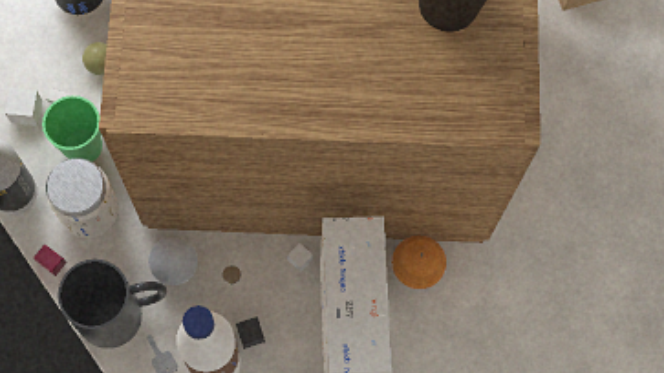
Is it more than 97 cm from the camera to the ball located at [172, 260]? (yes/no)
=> yes
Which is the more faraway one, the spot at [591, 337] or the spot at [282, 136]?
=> the spot at [591, 337]
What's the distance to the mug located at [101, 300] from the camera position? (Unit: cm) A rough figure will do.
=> 140 cm
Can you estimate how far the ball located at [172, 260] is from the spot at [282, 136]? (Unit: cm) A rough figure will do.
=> 30 cm
